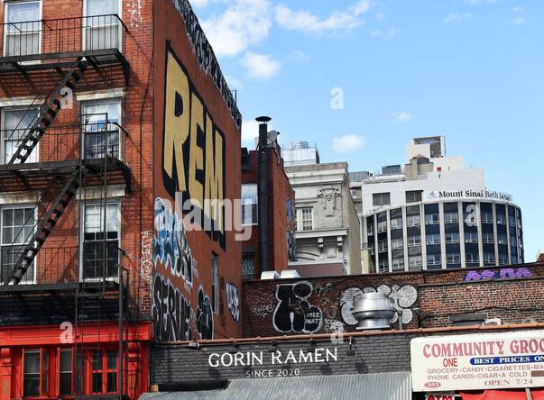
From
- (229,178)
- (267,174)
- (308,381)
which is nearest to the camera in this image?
(308,381)

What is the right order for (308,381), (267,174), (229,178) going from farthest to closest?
(267,174) > (229,178) > (308,381)

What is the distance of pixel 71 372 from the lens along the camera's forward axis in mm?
25965

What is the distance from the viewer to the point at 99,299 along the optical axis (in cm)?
2601

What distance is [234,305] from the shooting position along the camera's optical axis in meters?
38.0

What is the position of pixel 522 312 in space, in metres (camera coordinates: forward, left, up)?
(36.57, -9.08, -4.10)

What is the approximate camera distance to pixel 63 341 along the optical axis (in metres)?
26.0

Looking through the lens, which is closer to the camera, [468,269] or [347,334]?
[347,334]

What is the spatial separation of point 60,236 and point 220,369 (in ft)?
19.0

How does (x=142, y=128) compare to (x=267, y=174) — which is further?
(x=267, y=174)

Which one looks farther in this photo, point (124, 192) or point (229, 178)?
point (229, 178)

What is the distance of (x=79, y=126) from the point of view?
27.8 meters

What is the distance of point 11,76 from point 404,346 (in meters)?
13.4

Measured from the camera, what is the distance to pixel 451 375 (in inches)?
931

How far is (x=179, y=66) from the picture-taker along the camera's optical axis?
3157 centimetres

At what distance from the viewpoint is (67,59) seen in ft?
89.4

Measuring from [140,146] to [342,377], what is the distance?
851 cm

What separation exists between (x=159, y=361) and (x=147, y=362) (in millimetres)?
325

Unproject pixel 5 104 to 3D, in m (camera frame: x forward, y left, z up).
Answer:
(28.28, 7.65, 2.74)

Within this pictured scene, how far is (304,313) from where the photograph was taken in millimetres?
39642

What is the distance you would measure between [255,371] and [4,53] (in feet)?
39.1

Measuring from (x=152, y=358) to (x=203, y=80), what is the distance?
1271cm

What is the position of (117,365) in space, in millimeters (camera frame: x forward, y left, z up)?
(25877, 4083, -4382)
